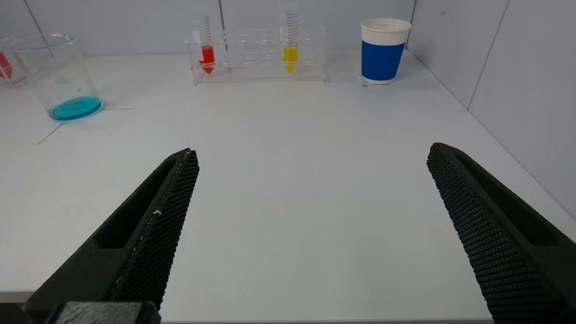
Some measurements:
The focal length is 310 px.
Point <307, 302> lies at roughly 21 centimeters from the camera.
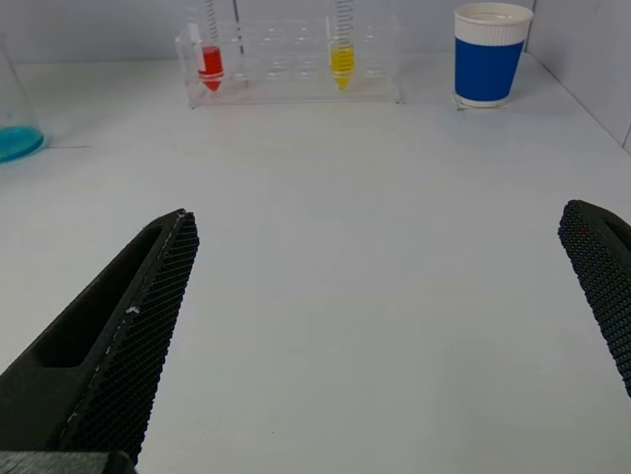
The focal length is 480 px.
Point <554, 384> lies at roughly 23 centimeters from the camera.
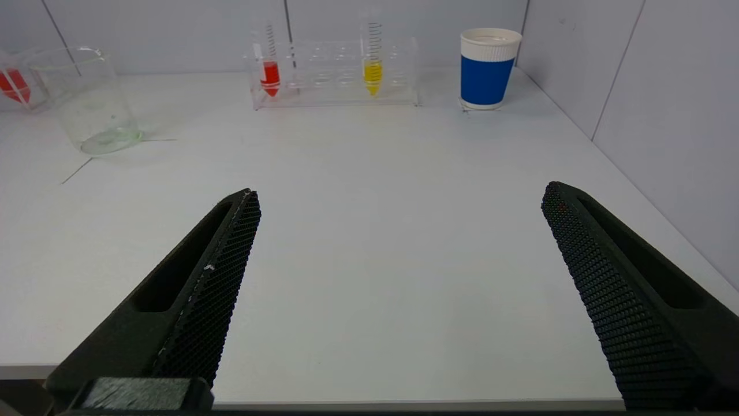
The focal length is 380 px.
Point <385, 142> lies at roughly 44 centimeters from the camera.
